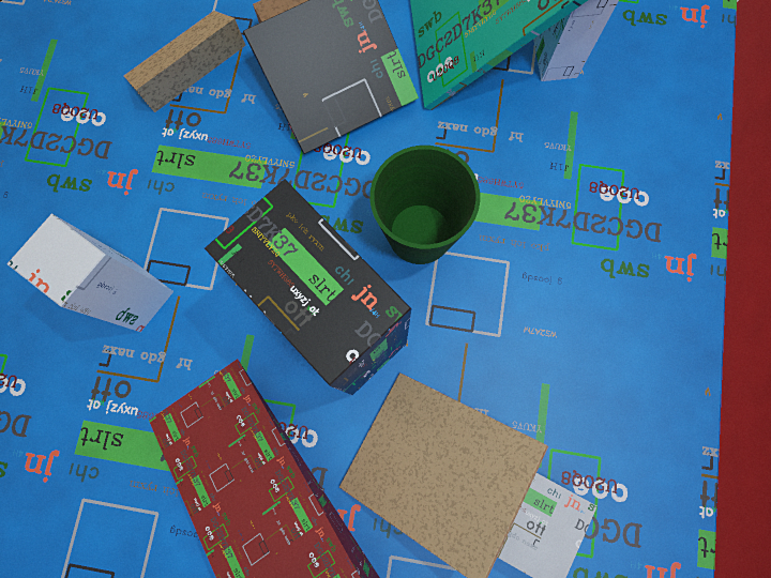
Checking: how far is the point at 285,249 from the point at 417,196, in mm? 178
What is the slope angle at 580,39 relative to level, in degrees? 90
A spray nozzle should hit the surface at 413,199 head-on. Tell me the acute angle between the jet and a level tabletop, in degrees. 8
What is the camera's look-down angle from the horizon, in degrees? 77
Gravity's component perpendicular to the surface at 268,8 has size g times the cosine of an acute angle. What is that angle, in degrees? 0
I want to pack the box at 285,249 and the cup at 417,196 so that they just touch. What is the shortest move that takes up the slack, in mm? 34
